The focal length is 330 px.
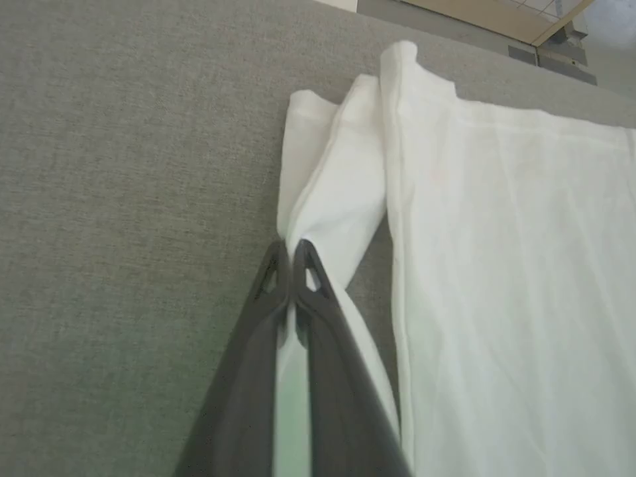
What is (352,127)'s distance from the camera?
6.38 inches

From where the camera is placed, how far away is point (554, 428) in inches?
6.44

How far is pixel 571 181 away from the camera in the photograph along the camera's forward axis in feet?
0.65

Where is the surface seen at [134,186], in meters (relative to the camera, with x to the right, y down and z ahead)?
(-0.081, -0.023, 0.134)

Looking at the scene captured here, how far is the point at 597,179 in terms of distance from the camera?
0.21 metres

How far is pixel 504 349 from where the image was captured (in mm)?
163

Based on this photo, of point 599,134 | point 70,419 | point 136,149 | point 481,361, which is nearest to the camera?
point 70,419

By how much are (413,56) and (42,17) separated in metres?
0.19

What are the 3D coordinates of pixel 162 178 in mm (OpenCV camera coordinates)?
(-69, -27, 138)

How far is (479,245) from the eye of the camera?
0.17m

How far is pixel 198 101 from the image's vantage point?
14.9 centimetres

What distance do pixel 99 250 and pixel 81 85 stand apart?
0.262 ft

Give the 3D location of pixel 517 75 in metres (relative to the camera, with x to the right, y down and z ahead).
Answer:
(0.128, -0.106, 0.218)

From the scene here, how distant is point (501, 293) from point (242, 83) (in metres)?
0.16

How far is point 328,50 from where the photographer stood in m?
0.18

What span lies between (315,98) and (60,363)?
0.535ft

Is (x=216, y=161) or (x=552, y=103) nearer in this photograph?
(x=216, y=161)

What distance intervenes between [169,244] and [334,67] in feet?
0.42

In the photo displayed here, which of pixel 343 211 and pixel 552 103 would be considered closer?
pixel 343 211

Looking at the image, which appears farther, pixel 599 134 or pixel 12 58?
pixel 599 134

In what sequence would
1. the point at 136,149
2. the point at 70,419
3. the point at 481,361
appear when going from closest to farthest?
the point at 70,419 < the point at 136,149 < the point at 481,361

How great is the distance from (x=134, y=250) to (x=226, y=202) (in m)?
0.04

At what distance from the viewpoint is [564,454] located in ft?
0.54
